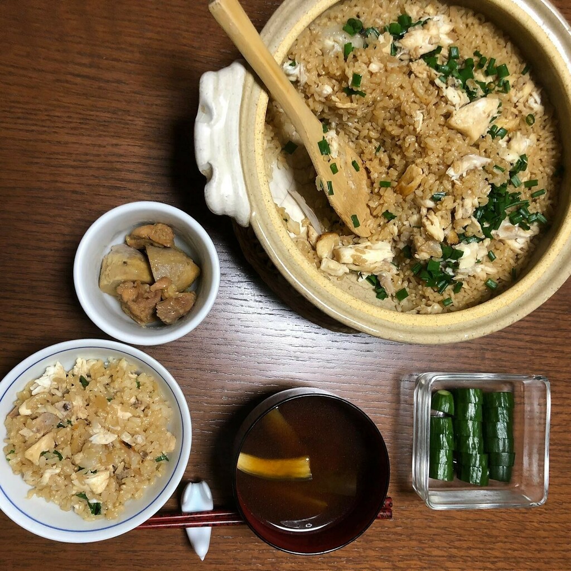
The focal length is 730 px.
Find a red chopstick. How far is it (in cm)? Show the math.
Position in the image: (219, 518)
Edge pixels: (139, 527), (390, 508)
Size in pixels = sqrt((390 - 139)^2 + (527 - 508)^2) = 252 px
Physical size: about 18.8 cm
Distance = focal length * physical size / size in pixels = 730 * 18.8 / 252 = 54.5 cm
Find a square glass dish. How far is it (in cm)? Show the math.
Position in the image: (523, 443)
Edge pixels: (412, 464), (548, 425)
Size in pixels = sqrt((548 - 412)^2 + (464 - 425)^2) = 141 px
Physical size: about 11.2 cm
Distance = focal length * physical size / size in pixels = 730 * 11.2 / 141 = 58.0 cm
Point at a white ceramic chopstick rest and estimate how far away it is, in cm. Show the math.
Position in the image: (198, 504)
Edge pixels: (196, 482), (201, 560)
Size in pixels = sqrt((201 - 196)^2 + (560 - 482)^2) = 78 px
Physical size: about 5.9 cm
Distance = focal length * physical size / size in pixels = 730 * 5.9 / 78 = 55.2 cm
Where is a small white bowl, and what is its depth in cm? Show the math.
Position in the image: (115, 236)
Edge pixels: (75, 288), (216, 252)
Size in pixels = sqrt((216 - 75)^2 + (288 - 252)^2) = 146 px
Physical size: about 9.9 cm
Distance = focal length * physical size / size in pixels = 730 * 9.9 / 146 = 49.5 cm
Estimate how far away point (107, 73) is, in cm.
53.2
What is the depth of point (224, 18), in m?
0.416
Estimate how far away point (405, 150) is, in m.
0.494
